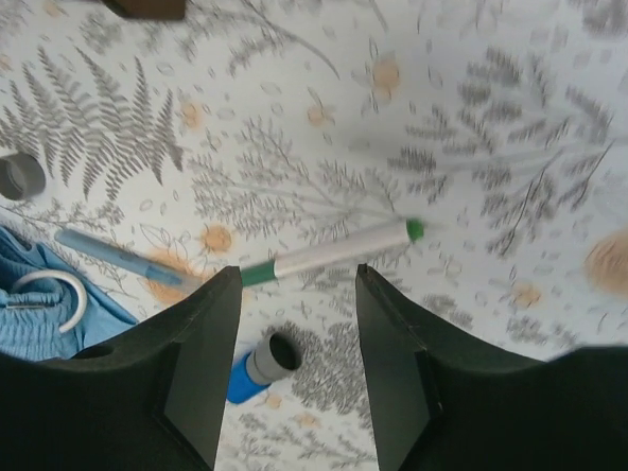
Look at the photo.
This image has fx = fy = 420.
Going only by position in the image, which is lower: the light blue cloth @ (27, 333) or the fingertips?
the light blue cloth @ (27, 333)
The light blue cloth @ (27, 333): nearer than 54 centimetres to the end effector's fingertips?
yes
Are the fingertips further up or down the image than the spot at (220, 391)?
up
